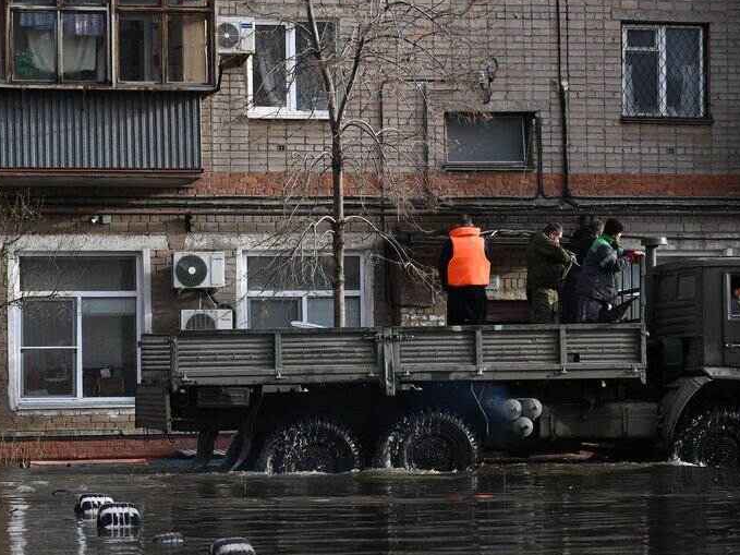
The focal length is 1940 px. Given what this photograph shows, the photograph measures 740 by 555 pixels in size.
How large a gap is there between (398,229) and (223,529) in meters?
15.5

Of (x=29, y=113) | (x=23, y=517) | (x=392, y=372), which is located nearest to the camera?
(x=23, y=517)

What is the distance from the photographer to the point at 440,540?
12.1 metres

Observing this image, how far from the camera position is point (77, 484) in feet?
65.4

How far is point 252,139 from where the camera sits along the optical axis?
2882cm

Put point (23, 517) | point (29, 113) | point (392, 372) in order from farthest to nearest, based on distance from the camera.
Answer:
1. point (29, 113)
2. point (392, 372)
3. point (23, 517)

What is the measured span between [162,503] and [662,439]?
6.58 m

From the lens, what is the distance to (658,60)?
3025 cm

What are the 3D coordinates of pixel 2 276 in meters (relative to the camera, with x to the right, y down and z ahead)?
(-5.22, -0.01, 27.70)

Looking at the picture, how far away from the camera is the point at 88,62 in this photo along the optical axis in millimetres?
27175

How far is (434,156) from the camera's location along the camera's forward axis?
29.1 metres

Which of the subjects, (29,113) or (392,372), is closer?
(392,372)

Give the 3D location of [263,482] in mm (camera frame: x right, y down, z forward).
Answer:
(-1058, 2029, 19205)

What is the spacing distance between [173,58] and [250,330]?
27.5 feet

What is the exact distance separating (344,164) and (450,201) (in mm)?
1838

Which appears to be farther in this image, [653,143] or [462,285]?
[653,143]

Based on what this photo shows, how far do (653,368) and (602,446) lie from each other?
3.46ft

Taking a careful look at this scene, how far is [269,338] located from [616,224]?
399 cm

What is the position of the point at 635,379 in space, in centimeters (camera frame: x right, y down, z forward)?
(288, 111, 2105)

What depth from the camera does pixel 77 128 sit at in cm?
2683

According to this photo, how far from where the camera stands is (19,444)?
27234 mm

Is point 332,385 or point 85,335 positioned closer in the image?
point 332,385

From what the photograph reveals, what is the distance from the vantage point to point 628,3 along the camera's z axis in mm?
29953
